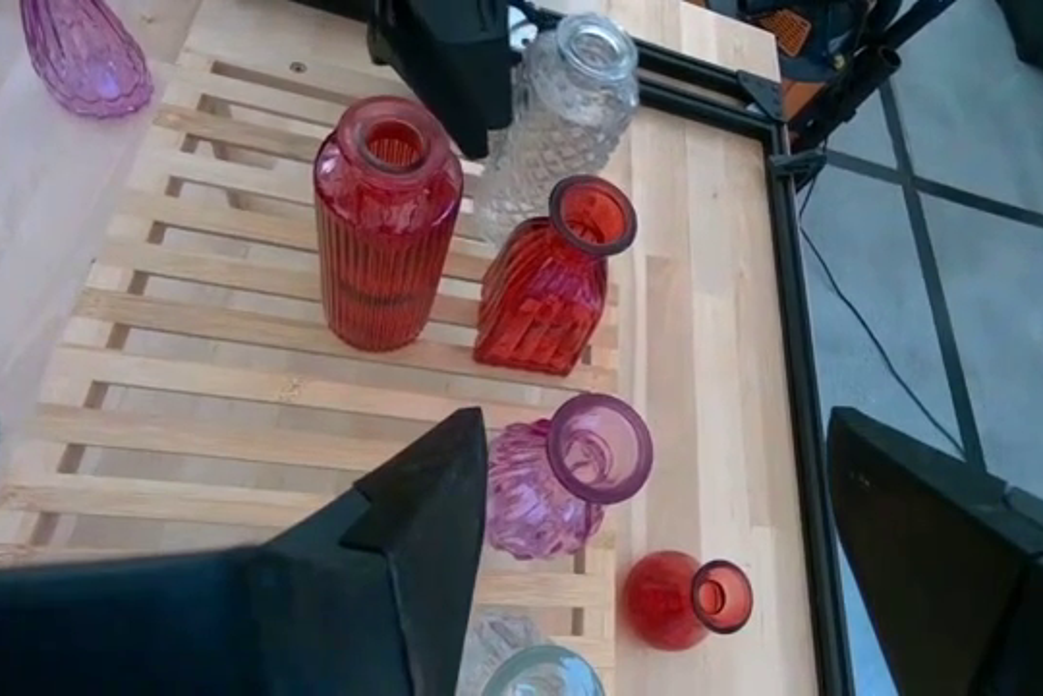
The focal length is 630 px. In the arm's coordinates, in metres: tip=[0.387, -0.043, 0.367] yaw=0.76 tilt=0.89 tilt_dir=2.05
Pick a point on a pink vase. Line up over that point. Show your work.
Pink vase: at (566, 474)
Spot straight below the gripper: (463, 589)
Offset right in the image ≈ 0.012 m
Offset up in the image ≈ 0.023 m
Image right, in the arm's axes = (cos(yaw), sin(yaw)) = (cos(0.76), sin(0.76)) = (0.725, 0.689)
Image up, in the arm's axes = (-sin(yaw), cos(yaw)) = (-0.689, 0.725)
Move = offset right × image right + offset up × image up = 0.012 × (0.725, 0.689) + 0.023 × (-0.689, 0.725) = (-0.007, 0.025) m
New position = tip + move = (0.387, -0.043) + (-0.007, 0.025) = (0.380, -0.018) m
Length of the move = √((-0.007)² + 0.025²) = 0.026 m
Lined up already (within 0.02 m)? 0.026 ≥ 0.02, so no
